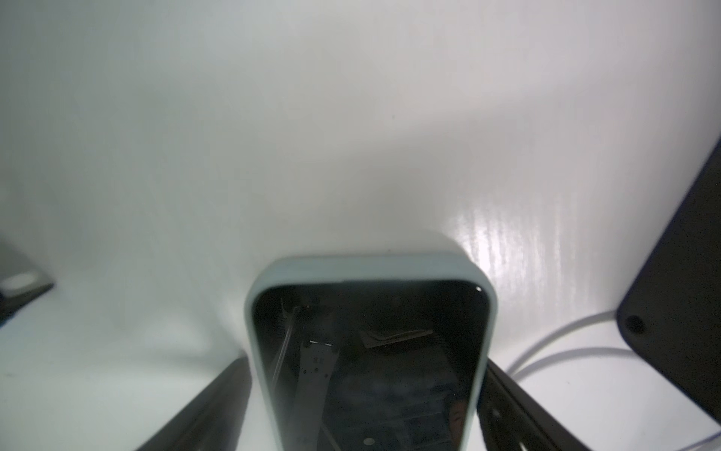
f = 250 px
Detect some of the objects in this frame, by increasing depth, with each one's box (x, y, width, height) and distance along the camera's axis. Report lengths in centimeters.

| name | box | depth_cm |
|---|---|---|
| gray cable | [506, 310, 110, 67] | 8.9 |
| gray cable | [512, 347, 126, 35] | 9.6 |

